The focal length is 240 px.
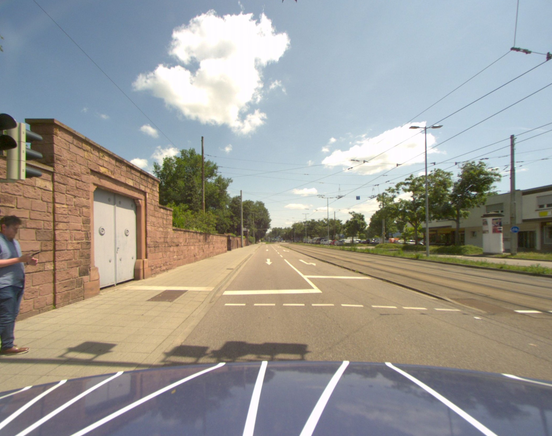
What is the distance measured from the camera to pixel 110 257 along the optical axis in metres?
6.91

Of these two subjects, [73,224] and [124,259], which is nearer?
[73,224]

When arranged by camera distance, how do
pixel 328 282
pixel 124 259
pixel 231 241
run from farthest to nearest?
pixel 231 241 > pixel 328 282 > pixel 124 259

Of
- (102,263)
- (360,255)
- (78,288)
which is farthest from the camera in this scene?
(360,255)

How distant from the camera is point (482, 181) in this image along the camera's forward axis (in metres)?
28.4

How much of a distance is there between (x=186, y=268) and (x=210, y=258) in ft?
20.9

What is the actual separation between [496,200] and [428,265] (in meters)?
24.6

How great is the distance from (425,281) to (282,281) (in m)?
5.70

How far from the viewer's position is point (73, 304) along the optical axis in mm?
5089

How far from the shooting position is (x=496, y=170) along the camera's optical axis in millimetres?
27674

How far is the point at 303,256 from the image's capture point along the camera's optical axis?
25.7 metres

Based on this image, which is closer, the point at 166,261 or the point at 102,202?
the point at 102,202

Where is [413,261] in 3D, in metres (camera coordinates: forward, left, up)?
(18.03, -10.09, -3.29)

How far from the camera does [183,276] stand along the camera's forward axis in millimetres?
9943

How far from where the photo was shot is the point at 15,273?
2722 mm

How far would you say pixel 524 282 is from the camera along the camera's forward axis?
9.46 meters

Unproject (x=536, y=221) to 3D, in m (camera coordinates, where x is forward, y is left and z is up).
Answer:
(28.50, -28.98, -0.50)

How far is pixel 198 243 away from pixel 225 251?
406 inches

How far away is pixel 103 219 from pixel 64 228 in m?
1.76

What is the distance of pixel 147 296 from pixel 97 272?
4.85ft

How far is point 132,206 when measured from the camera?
8.23 metres

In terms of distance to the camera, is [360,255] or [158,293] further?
[360,255]

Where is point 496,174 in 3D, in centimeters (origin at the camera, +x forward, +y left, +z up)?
(2468, -2102, 398)
